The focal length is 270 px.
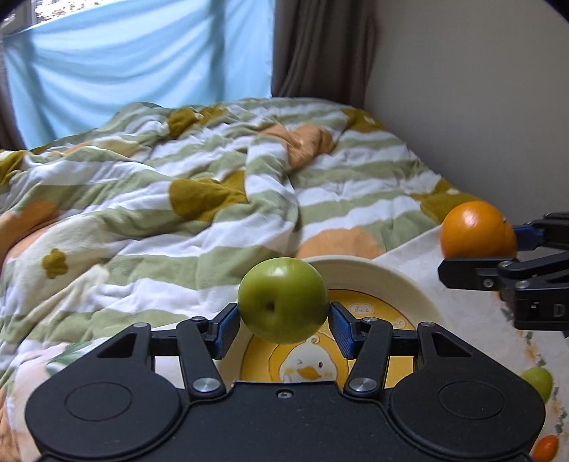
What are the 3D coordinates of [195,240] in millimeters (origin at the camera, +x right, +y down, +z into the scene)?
(-171, -16, 486)

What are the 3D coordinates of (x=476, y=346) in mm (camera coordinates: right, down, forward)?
(194, 99, 204)

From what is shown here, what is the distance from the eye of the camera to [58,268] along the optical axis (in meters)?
0.385

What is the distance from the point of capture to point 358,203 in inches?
22.56

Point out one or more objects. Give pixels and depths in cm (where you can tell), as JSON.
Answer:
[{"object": "green apple", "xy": [283, 300], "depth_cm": 12.2}, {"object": "orange fruit", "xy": [546, 448]}, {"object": "wall", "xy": [480, 89], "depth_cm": 54.2}, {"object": "cream plate", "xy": [402, 284], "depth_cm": 21.1}]

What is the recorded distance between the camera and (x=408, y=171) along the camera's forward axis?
69.4 centimetres

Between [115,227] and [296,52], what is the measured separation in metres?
1.009

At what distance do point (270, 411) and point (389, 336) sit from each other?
2.16 inches

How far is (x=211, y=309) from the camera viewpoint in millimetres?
375

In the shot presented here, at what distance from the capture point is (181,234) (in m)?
0.499

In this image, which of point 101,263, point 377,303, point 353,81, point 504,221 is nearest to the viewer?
point 504,221

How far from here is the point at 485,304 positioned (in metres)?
0.235

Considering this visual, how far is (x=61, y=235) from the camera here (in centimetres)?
40.7

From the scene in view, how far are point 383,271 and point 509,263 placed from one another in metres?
0.129

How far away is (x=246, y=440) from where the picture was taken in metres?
0.044

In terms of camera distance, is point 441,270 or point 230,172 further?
point 230,172

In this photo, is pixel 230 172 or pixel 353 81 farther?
pixel 353 81

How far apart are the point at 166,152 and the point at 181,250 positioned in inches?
15.81
